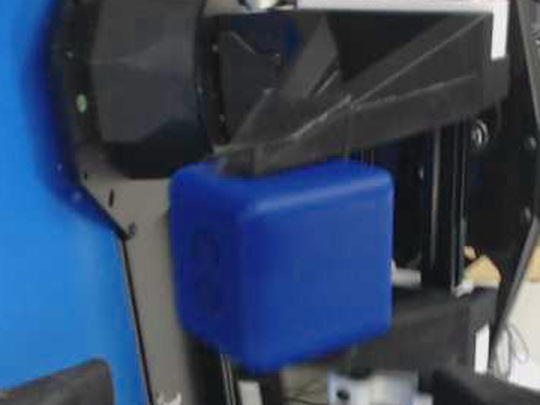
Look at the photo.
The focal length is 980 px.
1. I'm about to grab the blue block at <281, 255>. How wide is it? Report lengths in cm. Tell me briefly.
Around 5.1cm across.
